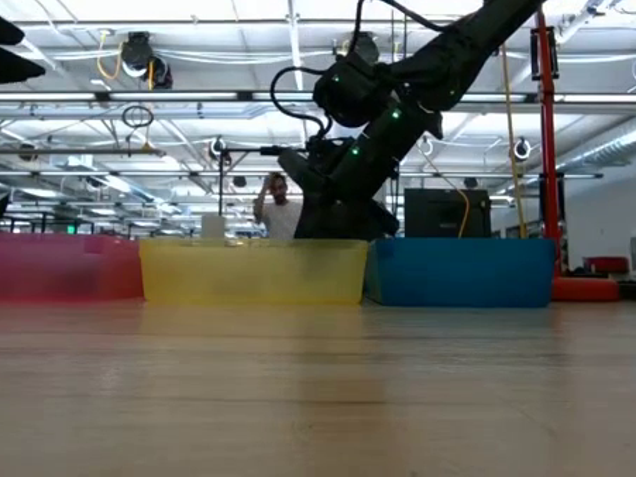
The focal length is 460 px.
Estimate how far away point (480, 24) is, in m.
0.49
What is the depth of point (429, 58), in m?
0.48
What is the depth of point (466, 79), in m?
0.50
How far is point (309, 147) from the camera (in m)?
0.56
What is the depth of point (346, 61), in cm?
54.0
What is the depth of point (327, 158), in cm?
54.7
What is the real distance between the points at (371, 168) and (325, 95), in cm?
11.1
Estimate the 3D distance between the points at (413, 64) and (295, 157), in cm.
15.8
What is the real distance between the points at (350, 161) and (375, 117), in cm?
5.6
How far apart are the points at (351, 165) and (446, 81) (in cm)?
13.2
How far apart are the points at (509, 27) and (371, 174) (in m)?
0.21
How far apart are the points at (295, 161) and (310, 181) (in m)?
0.03
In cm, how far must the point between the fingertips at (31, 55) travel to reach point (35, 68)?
2.2
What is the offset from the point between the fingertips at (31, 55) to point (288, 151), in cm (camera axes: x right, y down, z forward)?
21.7, 6.8, 9.6
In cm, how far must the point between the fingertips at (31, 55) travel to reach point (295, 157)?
25.2
